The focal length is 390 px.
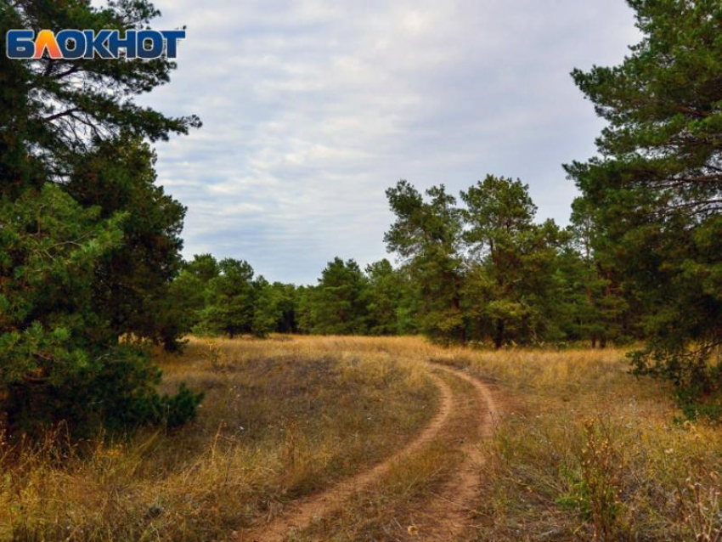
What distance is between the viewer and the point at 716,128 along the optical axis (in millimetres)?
7527

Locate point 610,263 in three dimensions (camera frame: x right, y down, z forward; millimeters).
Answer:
(6380, -185, 10008)

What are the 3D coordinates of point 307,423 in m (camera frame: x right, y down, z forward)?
(-1.18, 3.33, 8.53)

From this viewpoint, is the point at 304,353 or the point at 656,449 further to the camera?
the point at 304,353

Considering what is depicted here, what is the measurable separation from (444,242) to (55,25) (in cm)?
2130

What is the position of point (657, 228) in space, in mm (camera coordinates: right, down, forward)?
(6518, -942, 8586)

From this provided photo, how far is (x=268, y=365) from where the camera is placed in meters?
15.0

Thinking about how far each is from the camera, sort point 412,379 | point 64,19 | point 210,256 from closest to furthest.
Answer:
point 64,19 → point 412,379 → point 210,256

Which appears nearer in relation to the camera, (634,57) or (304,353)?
(634,57)

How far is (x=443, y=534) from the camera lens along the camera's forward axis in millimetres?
4098

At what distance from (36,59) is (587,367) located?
1802 centimetres

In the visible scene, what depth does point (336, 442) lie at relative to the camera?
23.5ft

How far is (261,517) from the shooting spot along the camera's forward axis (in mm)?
4520

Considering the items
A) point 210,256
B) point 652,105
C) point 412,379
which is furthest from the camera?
point 210,256

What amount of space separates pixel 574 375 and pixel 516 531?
11.8 metres

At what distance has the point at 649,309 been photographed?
9922 millimetres

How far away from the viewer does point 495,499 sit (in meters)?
4.51

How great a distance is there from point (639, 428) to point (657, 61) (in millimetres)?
8349

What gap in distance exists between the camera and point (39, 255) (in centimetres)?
512

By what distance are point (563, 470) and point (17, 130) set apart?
30.5ft

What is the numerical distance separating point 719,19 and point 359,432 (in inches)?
427

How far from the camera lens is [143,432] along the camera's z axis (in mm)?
7188

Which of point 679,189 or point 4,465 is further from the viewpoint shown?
point 679,189
